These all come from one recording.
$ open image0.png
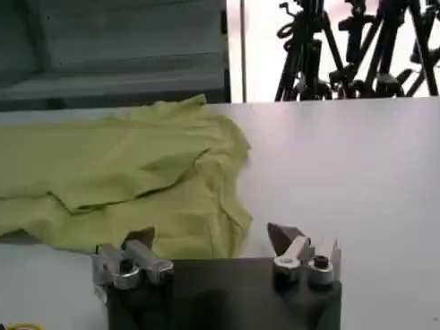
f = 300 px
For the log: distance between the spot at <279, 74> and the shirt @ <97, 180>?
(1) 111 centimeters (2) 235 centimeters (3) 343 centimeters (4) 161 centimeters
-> 1
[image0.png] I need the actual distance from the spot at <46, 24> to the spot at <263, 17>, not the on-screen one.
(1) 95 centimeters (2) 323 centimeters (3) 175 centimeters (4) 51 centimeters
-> 1
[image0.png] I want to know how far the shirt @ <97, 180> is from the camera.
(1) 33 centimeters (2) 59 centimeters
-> 1
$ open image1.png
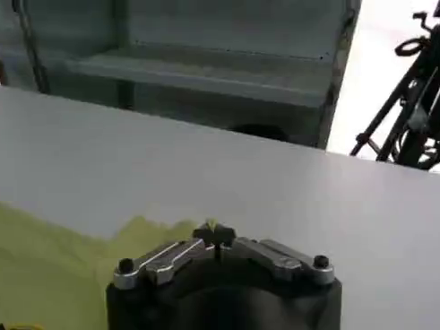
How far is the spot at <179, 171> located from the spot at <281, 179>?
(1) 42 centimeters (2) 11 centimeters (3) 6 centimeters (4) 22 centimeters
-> 2
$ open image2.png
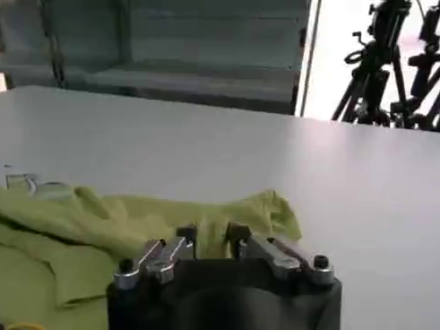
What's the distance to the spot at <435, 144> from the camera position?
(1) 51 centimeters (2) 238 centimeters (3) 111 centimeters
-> 1
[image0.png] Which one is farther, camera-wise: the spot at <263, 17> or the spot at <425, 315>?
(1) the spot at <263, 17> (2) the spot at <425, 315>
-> 1
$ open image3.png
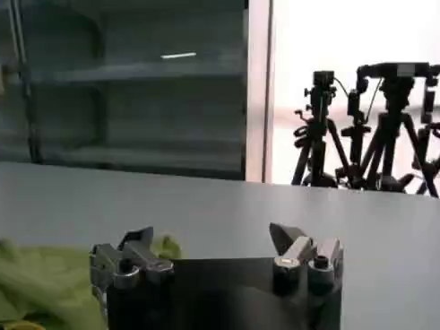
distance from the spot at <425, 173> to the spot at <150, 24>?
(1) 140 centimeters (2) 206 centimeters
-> 1
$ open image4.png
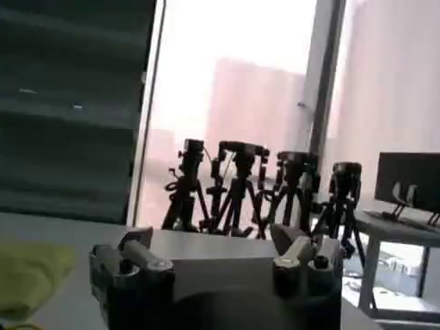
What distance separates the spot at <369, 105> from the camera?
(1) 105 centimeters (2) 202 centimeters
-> 2
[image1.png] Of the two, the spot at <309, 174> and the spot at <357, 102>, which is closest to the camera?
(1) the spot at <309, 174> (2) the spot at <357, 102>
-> 1
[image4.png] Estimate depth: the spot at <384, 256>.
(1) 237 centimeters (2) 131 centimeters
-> 1
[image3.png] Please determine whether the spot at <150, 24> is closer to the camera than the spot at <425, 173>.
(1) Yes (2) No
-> 2
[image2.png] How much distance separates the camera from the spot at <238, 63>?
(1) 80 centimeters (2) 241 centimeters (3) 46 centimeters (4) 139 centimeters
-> 4
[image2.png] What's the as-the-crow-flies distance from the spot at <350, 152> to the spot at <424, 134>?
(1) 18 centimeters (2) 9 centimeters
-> 1
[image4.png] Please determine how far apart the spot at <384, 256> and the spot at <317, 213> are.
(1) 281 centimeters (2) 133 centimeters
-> 2
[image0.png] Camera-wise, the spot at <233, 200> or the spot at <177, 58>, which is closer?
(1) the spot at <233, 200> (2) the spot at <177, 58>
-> 1
